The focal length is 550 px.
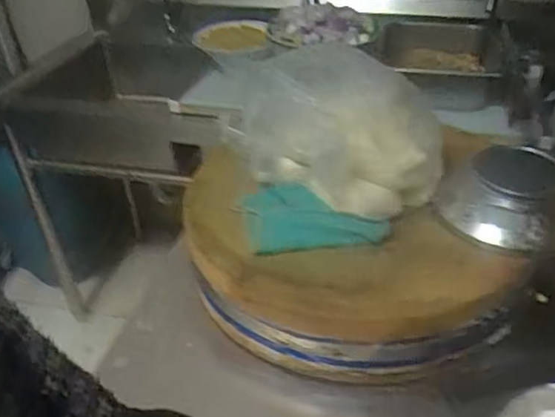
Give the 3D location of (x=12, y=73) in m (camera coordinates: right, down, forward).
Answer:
(-0.805, -0.409, 1.736)

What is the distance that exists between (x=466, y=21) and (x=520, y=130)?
0.403 m

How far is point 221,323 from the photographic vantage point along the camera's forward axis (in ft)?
2.220

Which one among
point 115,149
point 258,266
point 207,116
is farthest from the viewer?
point 115,149

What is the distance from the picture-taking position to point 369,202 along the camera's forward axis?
68.2 cm

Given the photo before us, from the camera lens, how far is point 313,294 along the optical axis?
57.2 centimetres

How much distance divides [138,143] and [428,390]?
96.3cm

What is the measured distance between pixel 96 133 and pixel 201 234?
2.697 feet

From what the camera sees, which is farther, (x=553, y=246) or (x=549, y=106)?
(x=549, y=106)

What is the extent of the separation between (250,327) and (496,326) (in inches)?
10.88

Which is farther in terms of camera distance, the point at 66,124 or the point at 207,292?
the point at 66,124

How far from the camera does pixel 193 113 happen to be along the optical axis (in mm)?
1209

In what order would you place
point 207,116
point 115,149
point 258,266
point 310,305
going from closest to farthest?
point 310,305, point 258,266, point 207,116, point 115,149

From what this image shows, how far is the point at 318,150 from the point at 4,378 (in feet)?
1.573

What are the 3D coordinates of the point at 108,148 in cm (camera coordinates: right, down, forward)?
(-41.5, -14.9, 139.2)

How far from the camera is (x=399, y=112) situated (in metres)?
0.673

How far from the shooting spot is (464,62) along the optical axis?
1310 mm

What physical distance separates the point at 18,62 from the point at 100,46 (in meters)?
0.255

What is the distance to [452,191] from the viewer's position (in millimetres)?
665

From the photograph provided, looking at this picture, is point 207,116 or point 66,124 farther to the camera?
point 66,124

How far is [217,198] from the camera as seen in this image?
70.7 cm

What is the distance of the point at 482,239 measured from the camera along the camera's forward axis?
628 mm

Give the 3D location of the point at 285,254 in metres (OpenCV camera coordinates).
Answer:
(0.009, 0.053, 0.633)
